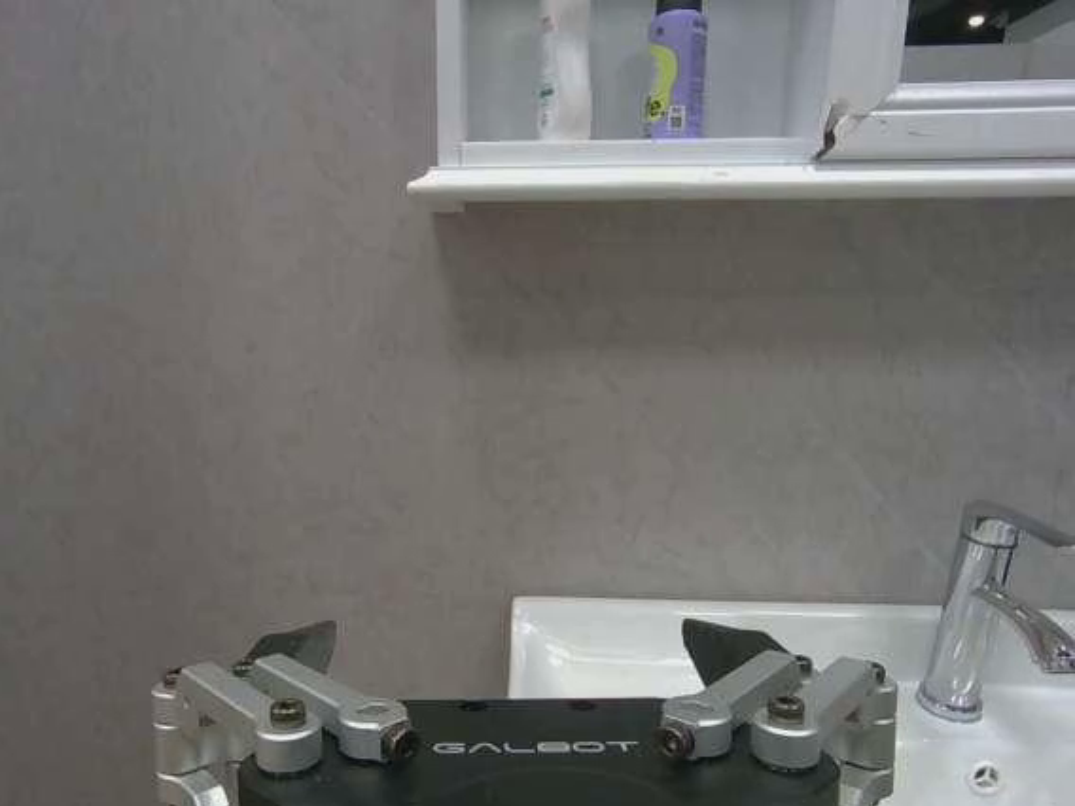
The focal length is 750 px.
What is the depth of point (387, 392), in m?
0.710
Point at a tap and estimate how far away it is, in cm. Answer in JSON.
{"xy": [992, 528], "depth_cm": 60.0}
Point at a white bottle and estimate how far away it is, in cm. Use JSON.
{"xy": [564, 95], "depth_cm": 56.1}
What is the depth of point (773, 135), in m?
0.626
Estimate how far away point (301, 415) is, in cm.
72.3
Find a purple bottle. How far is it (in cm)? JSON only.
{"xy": [672, 114], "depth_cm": 56.4}
